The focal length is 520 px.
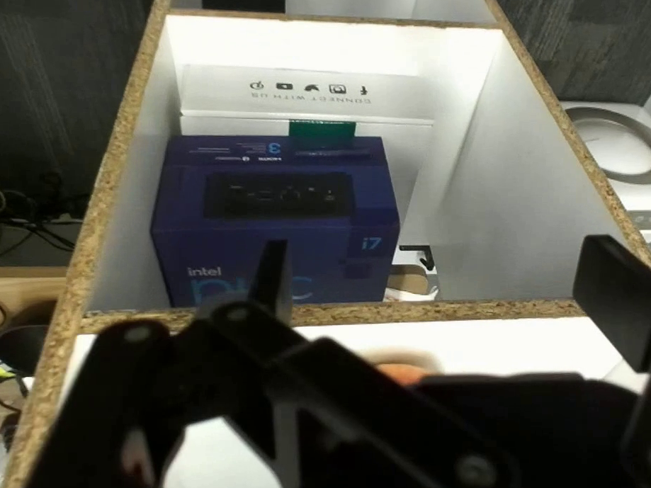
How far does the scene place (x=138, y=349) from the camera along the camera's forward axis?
0.101 m

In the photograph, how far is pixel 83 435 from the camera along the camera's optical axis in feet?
0.267

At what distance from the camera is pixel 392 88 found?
49.3cm

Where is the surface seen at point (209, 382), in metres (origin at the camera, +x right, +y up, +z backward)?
(-0.023, -0.028, -0.107)

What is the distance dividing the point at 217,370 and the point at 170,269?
31.4 cm

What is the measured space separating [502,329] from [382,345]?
0.215 ft

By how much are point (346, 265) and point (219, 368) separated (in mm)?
319

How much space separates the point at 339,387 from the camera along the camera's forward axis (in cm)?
8.3

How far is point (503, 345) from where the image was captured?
0.286m

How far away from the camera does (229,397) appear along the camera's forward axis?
10.9 centimetres

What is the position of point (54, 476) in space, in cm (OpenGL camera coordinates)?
(-3.8, -3.2, -7.4)

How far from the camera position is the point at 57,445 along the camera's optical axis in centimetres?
7.9

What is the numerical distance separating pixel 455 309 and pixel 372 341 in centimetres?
4.7

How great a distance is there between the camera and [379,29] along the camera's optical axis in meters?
0.467
